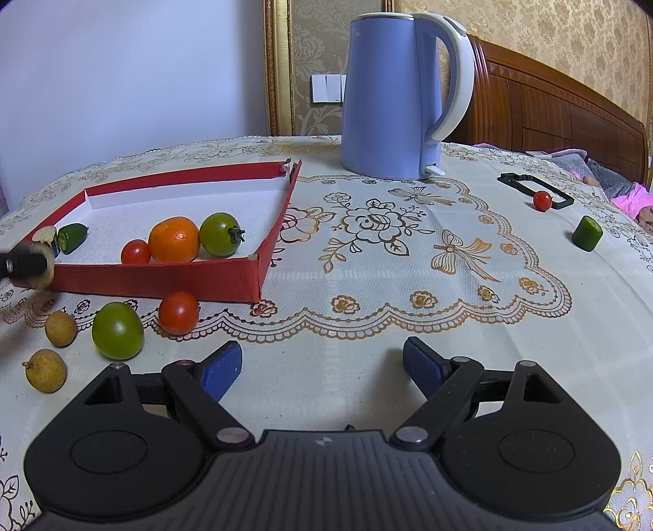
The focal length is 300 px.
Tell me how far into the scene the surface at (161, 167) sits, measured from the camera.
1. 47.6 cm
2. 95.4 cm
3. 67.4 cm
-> 1.
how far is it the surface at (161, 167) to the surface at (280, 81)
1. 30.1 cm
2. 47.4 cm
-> 2.
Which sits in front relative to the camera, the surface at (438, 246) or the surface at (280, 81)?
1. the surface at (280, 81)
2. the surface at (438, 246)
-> 2.
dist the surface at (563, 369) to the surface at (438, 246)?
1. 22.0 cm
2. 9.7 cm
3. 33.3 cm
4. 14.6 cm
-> 4.
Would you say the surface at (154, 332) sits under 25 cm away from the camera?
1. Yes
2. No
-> 1.
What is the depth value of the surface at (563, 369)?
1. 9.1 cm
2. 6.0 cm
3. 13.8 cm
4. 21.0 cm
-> 3.
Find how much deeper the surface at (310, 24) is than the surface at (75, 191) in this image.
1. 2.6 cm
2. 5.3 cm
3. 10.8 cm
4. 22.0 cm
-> 4.
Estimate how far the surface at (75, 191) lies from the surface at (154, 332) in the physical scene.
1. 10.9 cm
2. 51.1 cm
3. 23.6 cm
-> 2.
